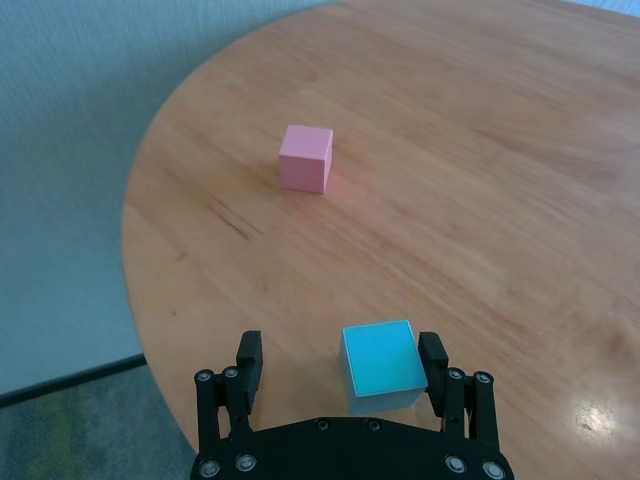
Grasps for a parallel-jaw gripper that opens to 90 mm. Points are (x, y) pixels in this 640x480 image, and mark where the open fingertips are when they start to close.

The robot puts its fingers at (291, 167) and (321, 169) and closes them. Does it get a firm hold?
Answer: No

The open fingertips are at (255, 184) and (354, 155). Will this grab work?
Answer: Yes

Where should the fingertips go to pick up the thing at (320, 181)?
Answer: [[269, 163], [344, 174]]

